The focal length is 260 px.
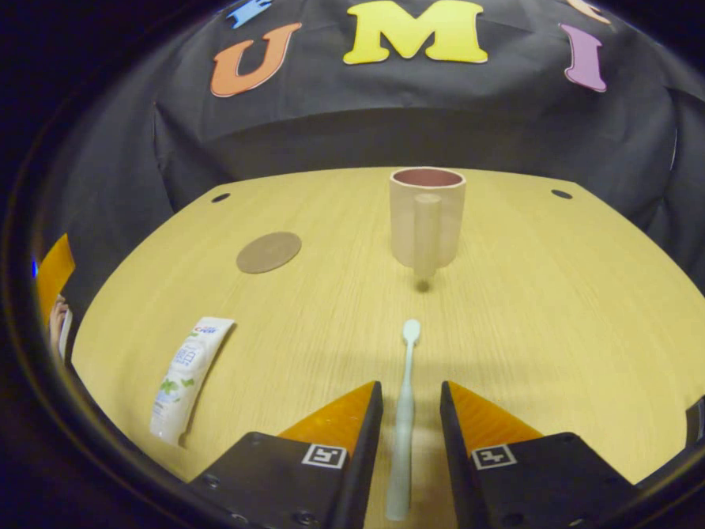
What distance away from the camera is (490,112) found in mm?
446

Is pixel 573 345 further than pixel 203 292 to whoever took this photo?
No

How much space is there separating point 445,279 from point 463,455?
0.655ft

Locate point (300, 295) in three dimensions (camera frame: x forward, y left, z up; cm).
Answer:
(25.1, 5.3, -3.4)

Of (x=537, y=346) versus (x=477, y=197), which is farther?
(x=477, y=197)

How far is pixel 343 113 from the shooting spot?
54.3cm

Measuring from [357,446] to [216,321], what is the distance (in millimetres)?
194

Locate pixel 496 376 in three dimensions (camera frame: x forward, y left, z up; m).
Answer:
(0.146, -0.101, -0.094)

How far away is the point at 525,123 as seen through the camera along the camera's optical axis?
0.431m

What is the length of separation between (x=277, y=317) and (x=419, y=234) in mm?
155

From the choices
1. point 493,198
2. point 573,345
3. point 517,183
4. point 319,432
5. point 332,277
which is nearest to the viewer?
point 319,432

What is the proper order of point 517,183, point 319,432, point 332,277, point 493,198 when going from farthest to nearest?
point 517,183
point 493,198
point 332,277
point 319,432

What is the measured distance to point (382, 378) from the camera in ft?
0.541

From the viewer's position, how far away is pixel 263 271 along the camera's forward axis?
0.293 metres

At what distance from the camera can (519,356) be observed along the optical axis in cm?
15.4

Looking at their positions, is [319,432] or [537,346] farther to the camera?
[537,346]

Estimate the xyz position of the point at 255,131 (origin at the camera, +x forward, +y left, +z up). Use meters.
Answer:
(0.604, 0.308, 0.428)

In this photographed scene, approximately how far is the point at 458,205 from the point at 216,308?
0.281 m

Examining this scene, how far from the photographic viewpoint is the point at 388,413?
14.1 centimetres

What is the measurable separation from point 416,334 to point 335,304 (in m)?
0.082

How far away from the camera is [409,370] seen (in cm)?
16.1

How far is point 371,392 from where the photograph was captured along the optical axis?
0.130 meters

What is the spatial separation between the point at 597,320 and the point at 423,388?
0.630 feet
